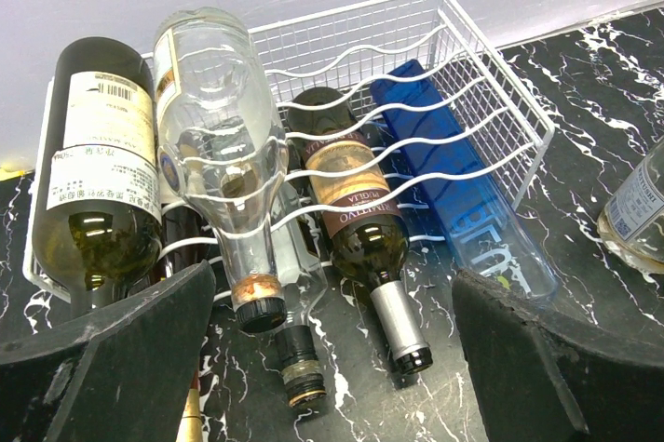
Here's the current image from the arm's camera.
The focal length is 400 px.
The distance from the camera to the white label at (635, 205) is 34 cm.
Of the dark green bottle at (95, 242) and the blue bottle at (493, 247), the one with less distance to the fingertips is the dark green bottle.
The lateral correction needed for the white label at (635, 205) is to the right.
